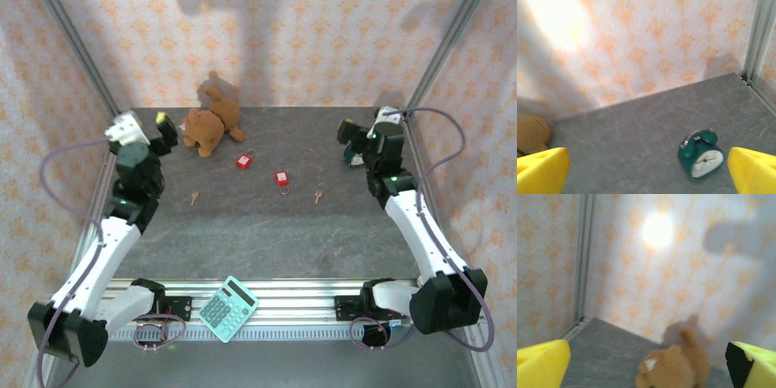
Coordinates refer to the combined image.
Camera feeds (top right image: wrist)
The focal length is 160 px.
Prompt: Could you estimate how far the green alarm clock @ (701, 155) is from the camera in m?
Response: The distance from the camera to the green alarm clock @ (701, 155) is 0.295 m.

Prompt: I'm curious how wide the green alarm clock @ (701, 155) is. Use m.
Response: The width across the green alarm clock @ (701, 155) works out to 0.080 m.

